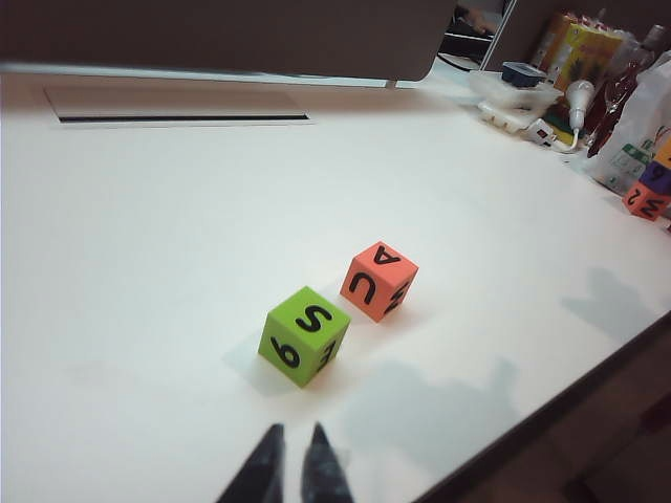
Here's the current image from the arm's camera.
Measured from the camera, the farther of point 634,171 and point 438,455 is point 634,171.
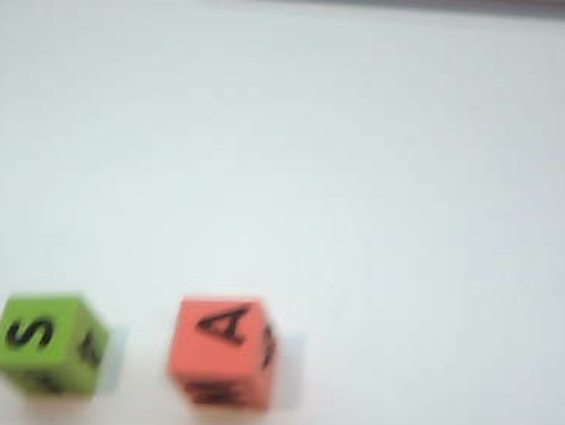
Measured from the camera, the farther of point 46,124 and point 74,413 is point 46,124.
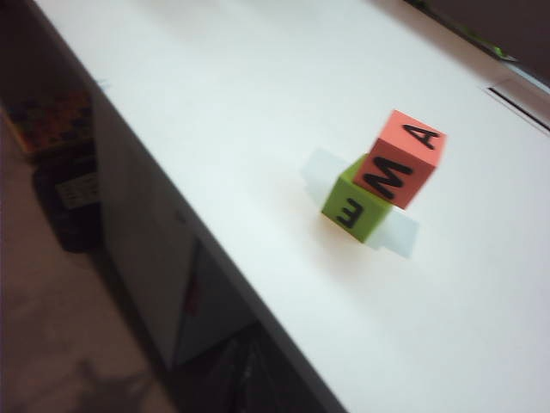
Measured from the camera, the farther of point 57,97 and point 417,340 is point 57,97.
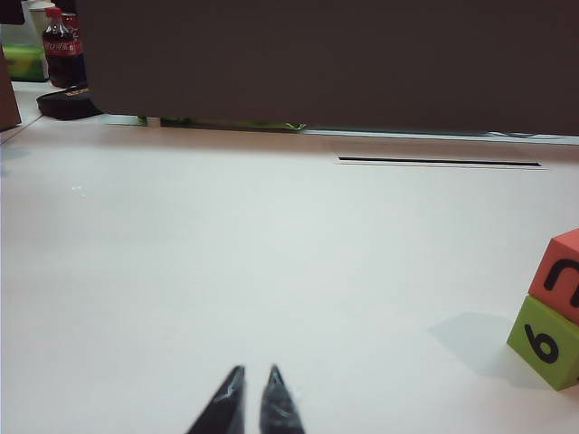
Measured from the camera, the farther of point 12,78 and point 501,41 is point 12,78.
